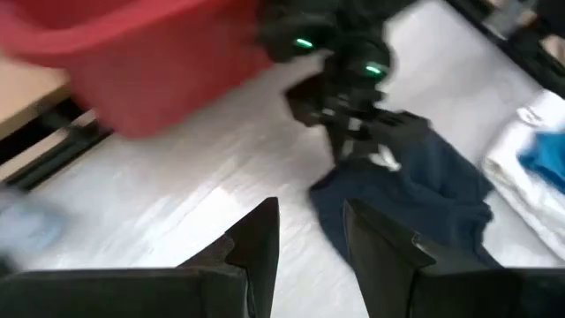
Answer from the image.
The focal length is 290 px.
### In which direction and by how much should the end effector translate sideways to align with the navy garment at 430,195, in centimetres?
Right 20.8 centimetres

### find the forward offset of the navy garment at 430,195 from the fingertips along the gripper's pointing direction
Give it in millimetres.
Roughly 290 millimetres

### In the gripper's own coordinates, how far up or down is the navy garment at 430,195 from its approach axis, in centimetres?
Down 13.9 centimetres

